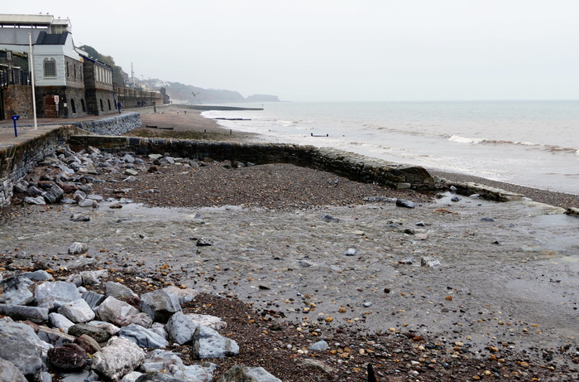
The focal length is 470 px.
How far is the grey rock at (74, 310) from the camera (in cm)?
403.9
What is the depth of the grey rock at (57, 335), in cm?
348.2
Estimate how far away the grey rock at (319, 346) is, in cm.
412.5
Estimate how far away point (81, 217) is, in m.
8.344
